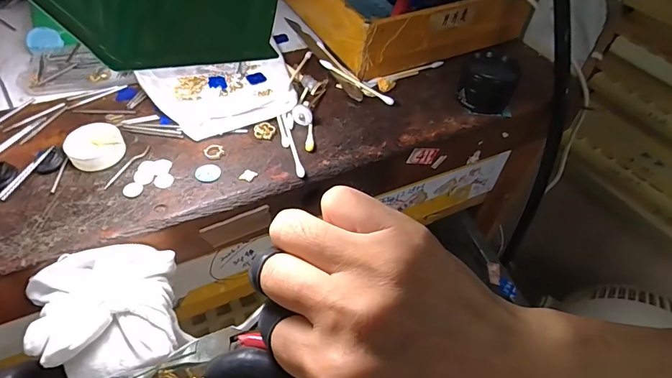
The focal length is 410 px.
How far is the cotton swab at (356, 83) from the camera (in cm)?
32.4
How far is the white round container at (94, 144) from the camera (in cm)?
26.2
